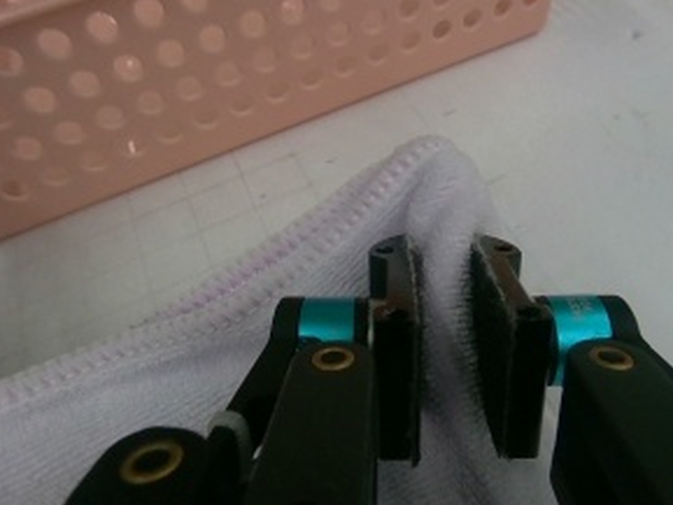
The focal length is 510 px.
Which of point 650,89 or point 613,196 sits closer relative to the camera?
point 613,196

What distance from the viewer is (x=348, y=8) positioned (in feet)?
0.63

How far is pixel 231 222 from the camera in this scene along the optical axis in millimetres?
206

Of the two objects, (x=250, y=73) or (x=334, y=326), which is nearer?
(x=334, y=326)

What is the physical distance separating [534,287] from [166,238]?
0.14 m

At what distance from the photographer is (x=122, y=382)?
6.56 inches

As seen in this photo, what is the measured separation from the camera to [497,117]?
21.3cm

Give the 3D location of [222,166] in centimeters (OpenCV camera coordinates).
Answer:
(-4.8, -3.7, 22.4)

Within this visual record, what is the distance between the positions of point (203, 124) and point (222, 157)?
0.80 inches

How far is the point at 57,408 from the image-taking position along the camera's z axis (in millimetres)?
156

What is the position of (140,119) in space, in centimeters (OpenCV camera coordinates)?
(-7.2, -5.0, 19.8)

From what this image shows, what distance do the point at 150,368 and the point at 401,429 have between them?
0.11 meters

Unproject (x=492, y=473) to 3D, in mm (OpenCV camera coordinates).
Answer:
(29, 41, 92)

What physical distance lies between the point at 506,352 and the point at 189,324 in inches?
4.82

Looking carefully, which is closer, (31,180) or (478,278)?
(478,278)

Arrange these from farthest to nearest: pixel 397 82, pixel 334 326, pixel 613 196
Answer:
pixel 397 82, pixel 613 196, pixel 334 326

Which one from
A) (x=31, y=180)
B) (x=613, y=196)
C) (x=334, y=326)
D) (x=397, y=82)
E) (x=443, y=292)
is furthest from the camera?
(x=397, y=82)

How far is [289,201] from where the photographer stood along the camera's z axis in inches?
8.15

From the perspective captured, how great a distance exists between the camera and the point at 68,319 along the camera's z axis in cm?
19.4

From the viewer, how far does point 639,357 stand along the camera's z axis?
65mm

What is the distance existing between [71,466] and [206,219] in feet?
0.32

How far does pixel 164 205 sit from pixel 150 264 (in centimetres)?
2.8

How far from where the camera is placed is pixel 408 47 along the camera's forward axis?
21.6 cm
